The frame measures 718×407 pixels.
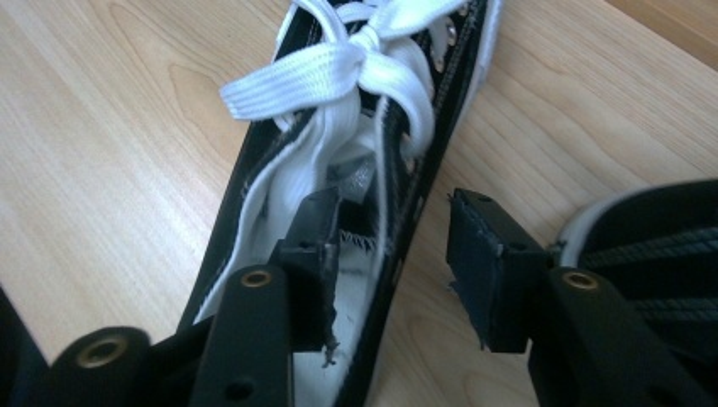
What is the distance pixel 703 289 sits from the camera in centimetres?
8.0

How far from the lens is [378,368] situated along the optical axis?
14.7 cm

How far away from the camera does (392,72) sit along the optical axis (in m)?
0.095

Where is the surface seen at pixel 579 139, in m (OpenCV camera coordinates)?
(0.099, -0.028, 0.163)

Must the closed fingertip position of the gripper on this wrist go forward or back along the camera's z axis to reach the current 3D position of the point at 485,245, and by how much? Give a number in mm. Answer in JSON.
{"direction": "back", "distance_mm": 33}

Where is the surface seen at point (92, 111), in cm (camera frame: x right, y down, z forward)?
(-13.8, -4.8, 18.9)

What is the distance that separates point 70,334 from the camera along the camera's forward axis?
0.521 feet

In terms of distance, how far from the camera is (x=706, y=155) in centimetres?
15.6

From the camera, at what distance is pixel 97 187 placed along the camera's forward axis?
0.581 feet

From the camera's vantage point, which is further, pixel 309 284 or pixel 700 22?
pixel 700 22

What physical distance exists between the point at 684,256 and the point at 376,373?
0.353ft

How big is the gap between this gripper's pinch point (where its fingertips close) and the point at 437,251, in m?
0.052

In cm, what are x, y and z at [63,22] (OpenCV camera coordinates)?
(-16.7, -10.2, 20.7)

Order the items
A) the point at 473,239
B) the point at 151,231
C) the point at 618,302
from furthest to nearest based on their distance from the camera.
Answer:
1. the point at 151,231
2. the point at 473,239
3. the point at 618,302

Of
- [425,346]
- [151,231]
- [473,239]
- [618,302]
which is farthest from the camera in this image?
[151,231]

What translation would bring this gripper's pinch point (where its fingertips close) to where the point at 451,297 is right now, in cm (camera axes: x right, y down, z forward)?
(2.9, 3.2, 3.9)

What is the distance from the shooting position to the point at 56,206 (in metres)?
0.177

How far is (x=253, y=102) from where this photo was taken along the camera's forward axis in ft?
0.336

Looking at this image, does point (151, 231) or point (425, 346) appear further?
point (151, 231)

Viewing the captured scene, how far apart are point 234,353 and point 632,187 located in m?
0.172

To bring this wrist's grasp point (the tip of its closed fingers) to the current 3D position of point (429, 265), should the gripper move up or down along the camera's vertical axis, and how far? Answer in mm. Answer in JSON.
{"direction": "down", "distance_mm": 20}

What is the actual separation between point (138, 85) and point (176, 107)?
0.090ft

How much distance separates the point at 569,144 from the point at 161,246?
0.188m

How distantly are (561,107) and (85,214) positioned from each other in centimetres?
22.8

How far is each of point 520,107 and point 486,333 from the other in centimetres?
12.5

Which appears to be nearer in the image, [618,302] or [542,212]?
[618,302]

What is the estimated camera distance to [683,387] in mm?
47
